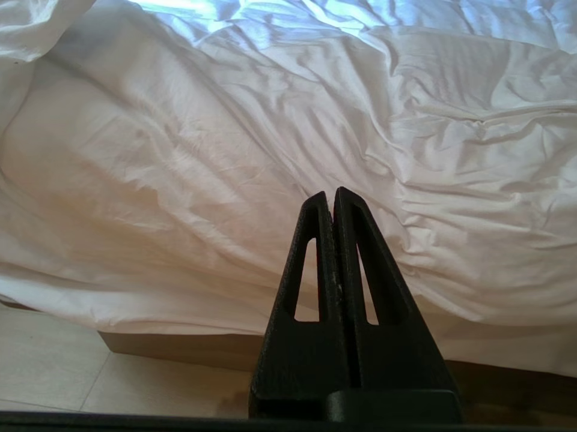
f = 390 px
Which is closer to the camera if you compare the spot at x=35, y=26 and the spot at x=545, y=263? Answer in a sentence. The nearer one is the spot at x=545, y=263.
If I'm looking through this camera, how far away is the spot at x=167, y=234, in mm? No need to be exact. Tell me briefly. Maybe 437 mm.
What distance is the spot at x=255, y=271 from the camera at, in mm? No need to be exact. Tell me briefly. 428 mm from the camera.
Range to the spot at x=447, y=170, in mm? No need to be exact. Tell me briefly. About 391 mm.
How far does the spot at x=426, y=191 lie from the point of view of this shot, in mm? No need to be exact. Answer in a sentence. It's about 395 mm away.
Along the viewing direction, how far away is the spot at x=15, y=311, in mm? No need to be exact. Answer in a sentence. It's 952 mm away.
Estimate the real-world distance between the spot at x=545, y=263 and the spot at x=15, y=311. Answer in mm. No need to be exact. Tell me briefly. Around 1090 mm.
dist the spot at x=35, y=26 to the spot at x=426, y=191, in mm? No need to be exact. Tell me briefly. Best guess: 435 mm.
